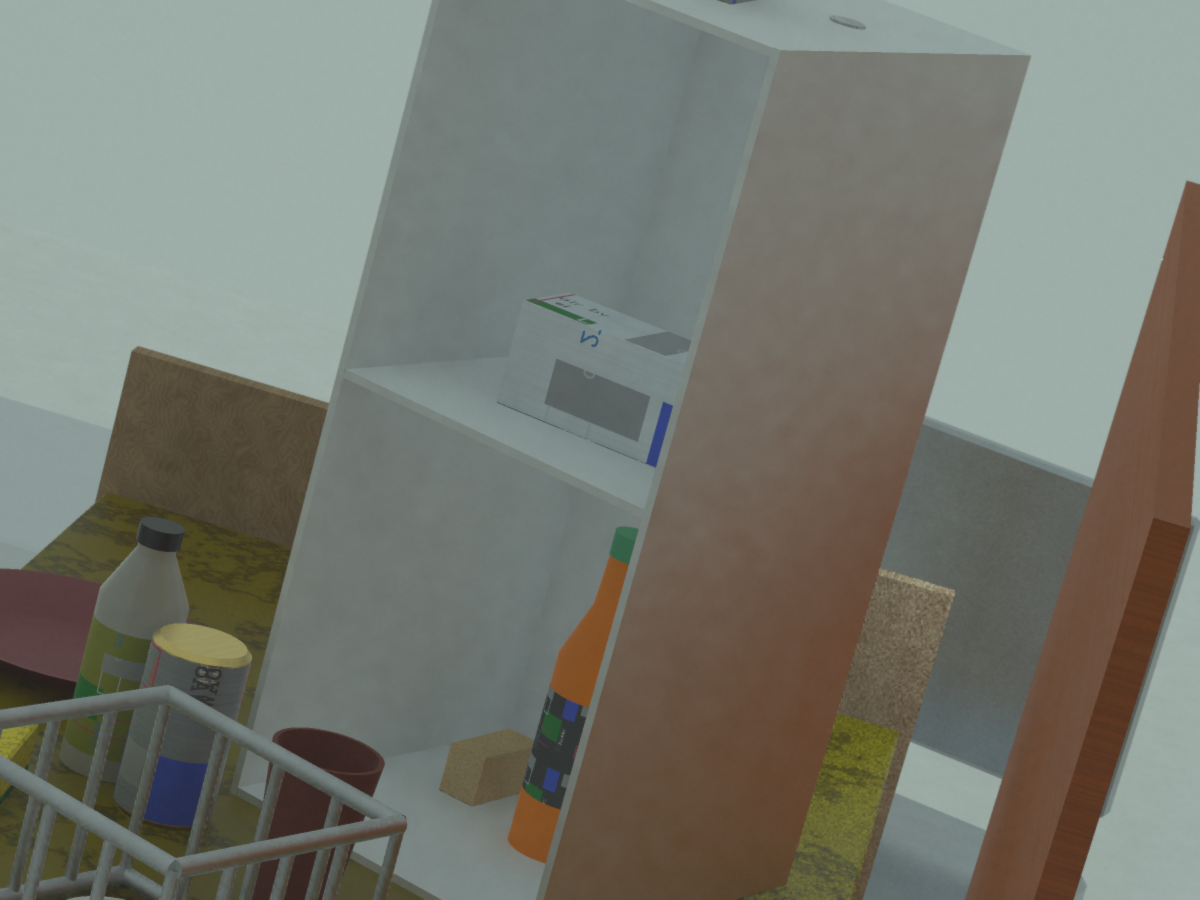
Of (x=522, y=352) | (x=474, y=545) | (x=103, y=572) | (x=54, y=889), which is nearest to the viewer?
(x=54, y=889)

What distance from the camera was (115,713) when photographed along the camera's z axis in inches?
99.68

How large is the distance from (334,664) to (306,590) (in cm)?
7.9

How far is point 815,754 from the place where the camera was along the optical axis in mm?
2877

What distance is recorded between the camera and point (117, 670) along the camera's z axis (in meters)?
2.744

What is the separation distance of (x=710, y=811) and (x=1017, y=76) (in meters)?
0.529

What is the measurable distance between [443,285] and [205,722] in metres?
0.384

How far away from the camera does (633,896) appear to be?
9.015ft

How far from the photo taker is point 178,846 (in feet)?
8.826

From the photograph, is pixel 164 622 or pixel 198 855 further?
pixel 164 622

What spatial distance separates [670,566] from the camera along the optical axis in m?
2.630

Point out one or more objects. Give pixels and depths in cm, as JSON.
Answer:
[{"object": "can", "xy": [185, 741], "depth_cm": 269.1}, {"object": "bottle", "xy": [126, 638], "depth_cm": 273.8}]

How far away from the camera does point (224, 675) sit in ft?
8.809

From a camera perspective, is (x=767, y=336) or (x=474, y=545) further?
(x=474, y=545)

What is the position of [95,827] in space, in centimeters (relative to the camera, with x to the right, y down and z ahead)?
(-28.3, 21.1, 233.6)

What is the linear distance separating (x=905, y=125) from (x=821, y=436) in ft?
0.700

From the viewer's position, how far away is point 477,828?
284.5 cm

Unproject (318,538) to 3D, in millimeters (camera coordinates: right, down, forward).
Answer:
(-187, 59, 2769)
